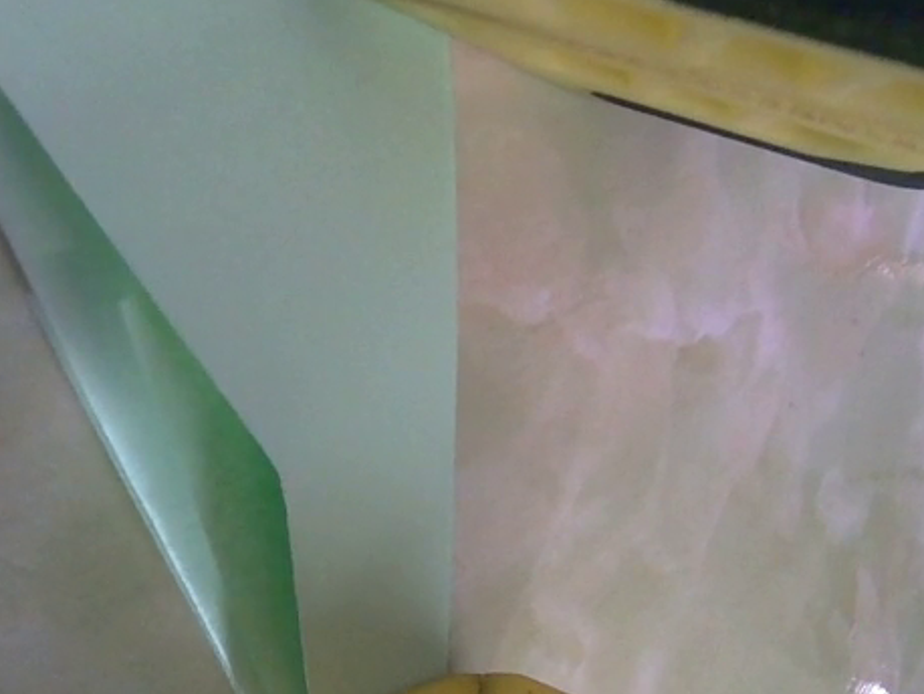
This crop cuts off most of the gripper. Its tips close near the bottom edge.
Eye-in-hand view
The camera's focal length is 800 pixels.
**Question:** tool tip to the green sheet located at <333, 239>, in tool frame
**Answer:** 1.4 centimetres to the left, then 5.1 centimetres up, then 0.5 centimetres forward

